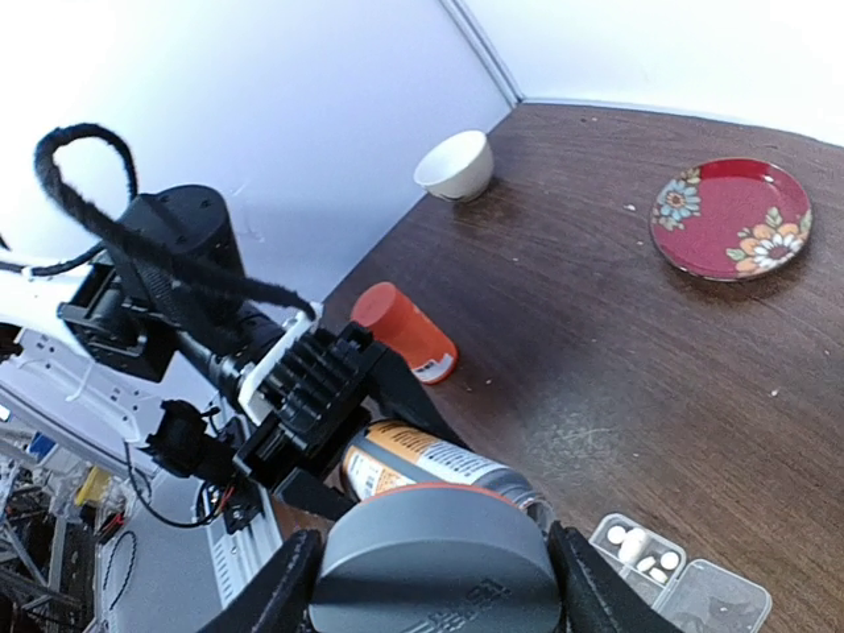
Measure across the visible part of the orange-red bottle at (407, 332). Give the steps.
Actual size: about 11.5 cm
Opposite edges: (364, 294), (450, 371)
Size in the image = sqrt((450 - 364)^2 + (371 - 294)^2) = 115 px
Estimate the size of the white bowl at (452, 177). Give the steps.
Actual size: about 10.4 cm
Opposite edges: (433, 194), (487, 140)
Size in the image = sqrt((487 - 433)^2 + (194 - 140)^2) = 76 px
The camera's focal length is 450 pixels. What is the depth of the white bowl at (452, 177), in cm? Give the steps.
Distance = focal length * actual size / size in the image = 450 * 10.4 / 76 = 61.6 cm
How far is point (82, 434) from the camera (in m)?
0.62
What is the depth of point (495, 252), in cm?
52.3
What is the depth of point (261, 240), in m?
0.68
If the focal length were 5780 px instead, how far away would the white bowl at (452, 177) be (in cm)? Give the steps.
Distance = focal length * actual size / size in the image = 5780 * 10.4 / 76 = 790.9 cm
